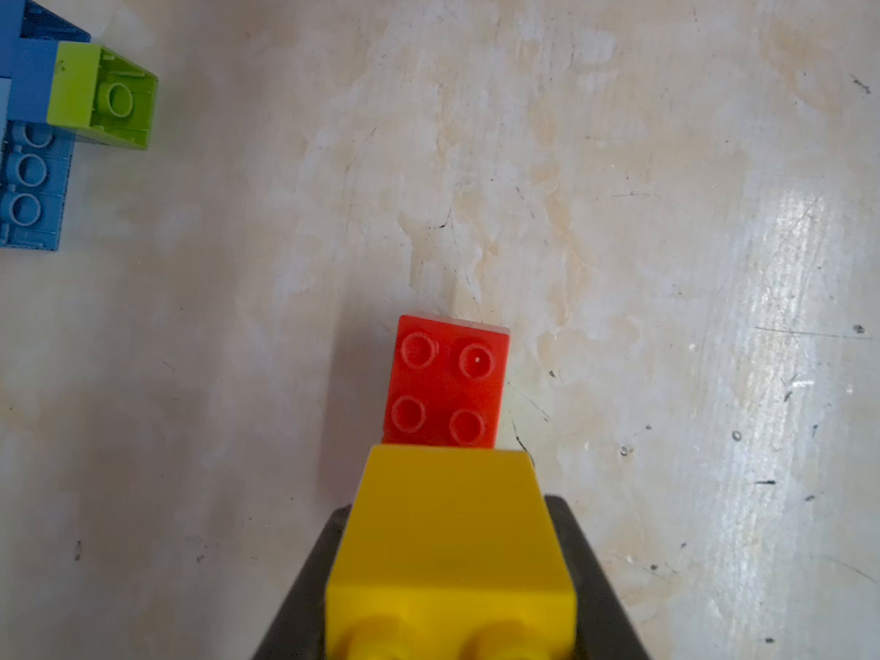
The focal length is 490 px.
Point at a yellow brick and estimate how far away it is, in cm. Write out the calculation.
Position in the image: (449, 591)
Endpoints: (329, 580), (570, 580)
Span in pixels = 570 - 329 = 241 px
Actual span ≈ 3.2 cm
Depth = focal length · actual span / span in pixels = 490 · 3.2 / 241 = 6.5 cm
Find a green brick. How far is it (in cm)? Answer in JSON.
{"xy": [103, 87], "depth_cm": 19.9}
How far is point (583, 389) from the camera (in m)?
0.19
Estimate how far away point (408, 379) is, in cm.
13.7
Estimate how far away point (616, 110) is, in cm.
19.0
